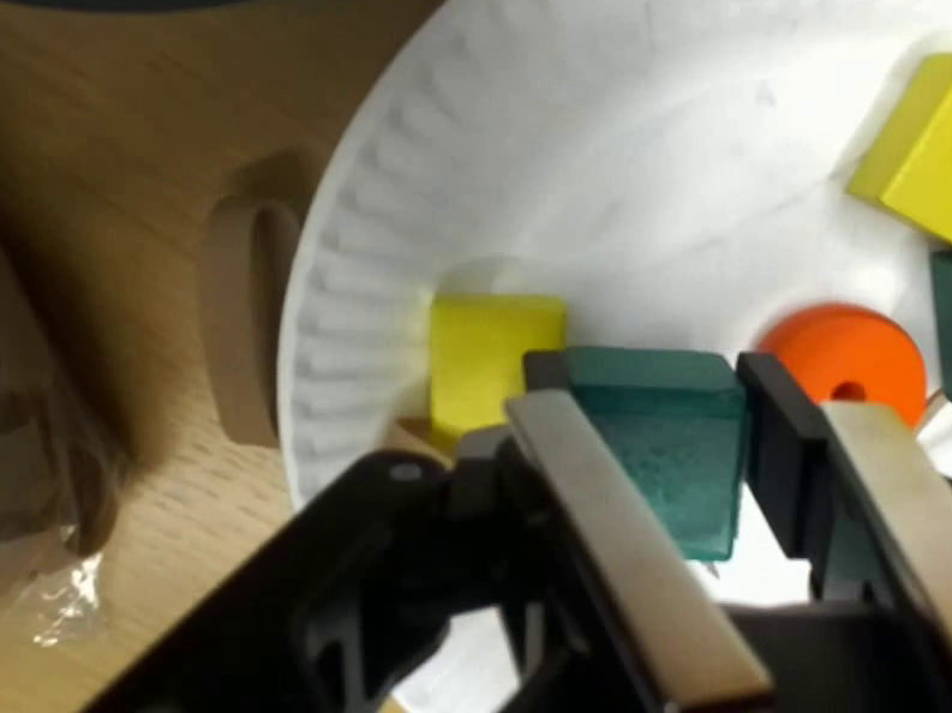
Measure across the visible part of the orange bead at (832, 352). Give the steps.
True size ≈ 3.4 cm
Edges: (765, 333), (926, 380)
Size in pixels = √((926 - 765)² + (380 - 333)²) = 168 px
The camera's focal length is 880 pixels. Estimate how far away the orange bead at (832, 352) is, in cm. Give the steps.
Distance from the camera = focal length · true size / size in pixels = 880 · 3.4 / 168 = 17.8 cm
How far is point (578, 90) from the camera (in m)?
0.17
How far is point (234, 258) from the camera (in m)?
0.17
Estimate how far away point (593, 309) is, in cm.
19.0
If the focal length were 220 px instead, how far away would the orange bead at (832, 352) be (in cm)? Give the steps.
Distance from the camera = focal length · true size / size in pixels = 220 · 3.4 / 168 = 4.5 cm
